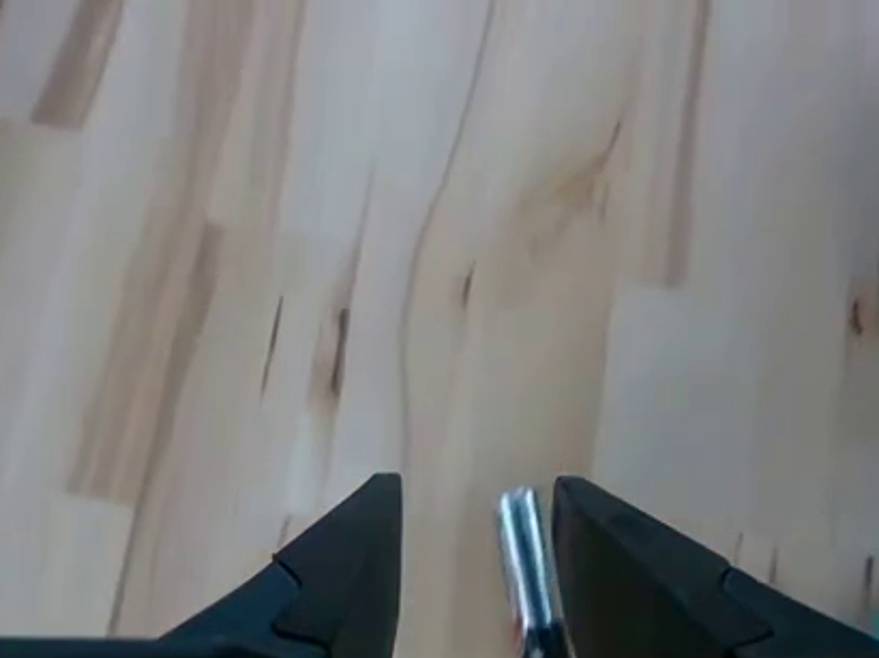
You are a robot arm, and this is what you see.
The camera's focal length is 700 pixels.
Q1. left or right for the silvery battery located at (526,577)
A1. Right.

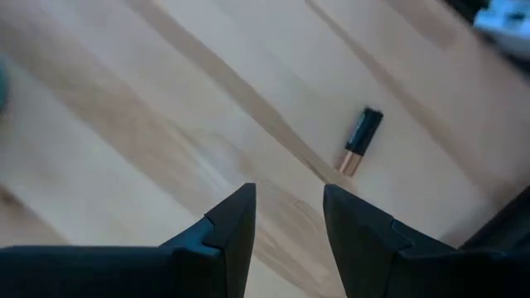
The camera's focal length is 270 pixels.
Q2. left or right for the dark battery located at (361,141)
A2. Right.

